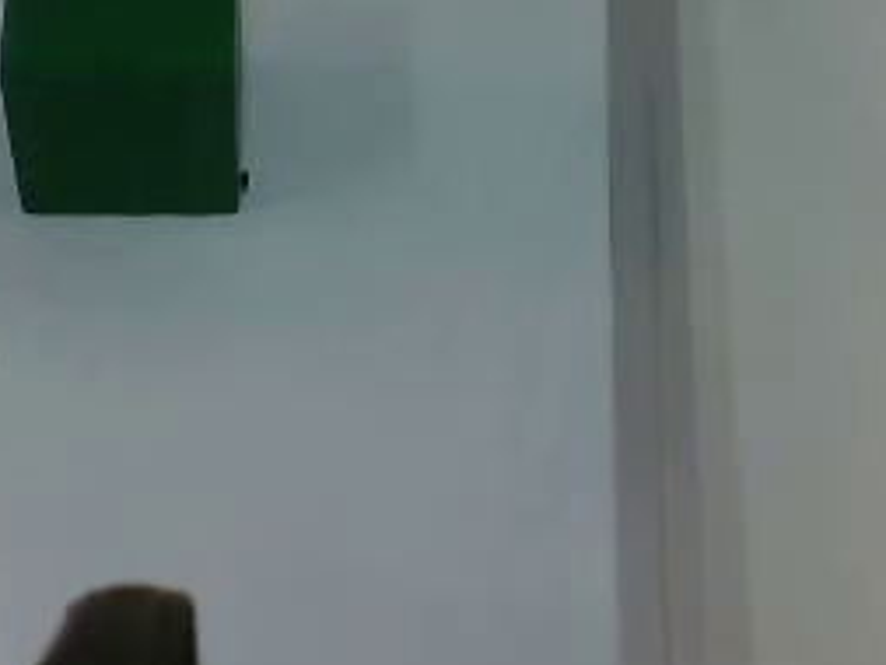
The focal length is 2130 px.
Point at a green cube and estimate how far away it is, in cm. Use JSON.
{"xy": [124, 40], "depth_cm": 43.2}
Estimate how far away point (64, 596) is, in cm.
41.1
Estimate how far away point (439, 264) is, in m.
0.459
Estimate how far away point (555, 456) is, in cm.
42.7
